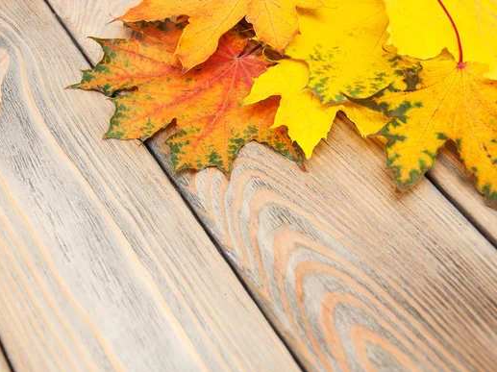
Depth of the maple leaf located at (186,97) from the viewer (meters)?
0.493 m.
